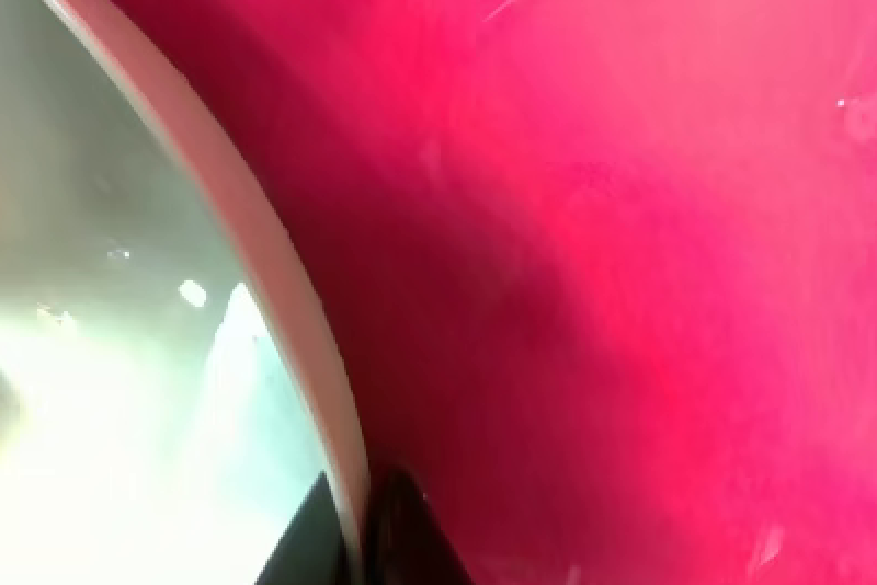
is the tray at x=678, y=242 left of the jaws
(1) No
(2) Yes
1
